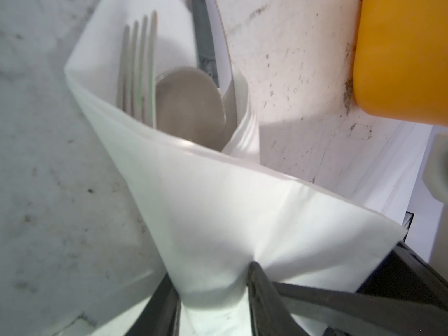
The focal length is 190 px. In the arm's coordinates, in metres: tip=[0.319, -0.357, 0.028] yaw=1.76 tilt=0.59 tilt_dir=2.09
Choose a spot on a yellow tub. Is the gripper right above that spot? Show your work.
Yellow tub: pixel (418, 58)
Going straight down, the gripper lands at: (215, 274)
Offset right in the image ~ 0.115 m
Offset up in the image ~ 0.099 m
Image right, in the arm's axes = (cos(yaw), sin(yaw)) = (cos(1.76), sin(1.76)) = (-0.188, 0.982)
Image up, in the arm's axes = (-sin(yaw), cos(yaw)) = (-0.982, -0.188)
Move = offset right * image right + offset up * image up = 0.115 * (-0.188, 0.982) + 0.099 * (-0.982, -0.188) = (-0.119, 0.094) m
Target = tip + move = (0.319, -0.357) + (-0.119, 0.094) = (0.200, -0.263) m
Length of the move = sqrt((-0.119)**2 + 0.094**2) = 0.152 m
Lined up (within 0.02 m)? 0.152 >= 0.02, so no
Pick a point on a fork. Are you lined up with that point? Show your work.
Fork: pixel (137, 66)
Going straight down, the gripper lands at: (215, 274)
Offset right in the image ~ -0.026 m
Offset up in the image ~ 0.087 m
Image right, in the arm's axes = (cos(yaw), sin(yaw)) = (cos(1.76), sin(1.76)) = (-0.188, 0.982)
Image up, in the arm's axes = (-sin(yaw), cos(yaw)) = (-0.982, -0.188)
Move = offset right * image right + offset up * image up = -0.026 * (-0.188, 0.982) + 0.087 * (-0.982, -0.188) = (-0.081, -0.042) m
Target = tip + move = (0.319, -0.357) + (-0.081, -0.042) = (0.238, -0.399) m
Length of the move = sqrt((-0.081)**2 + (-0.042)**2) = 0.091 m
Lined up (within 0.02 m)? 0.091 >= 0.02, so no
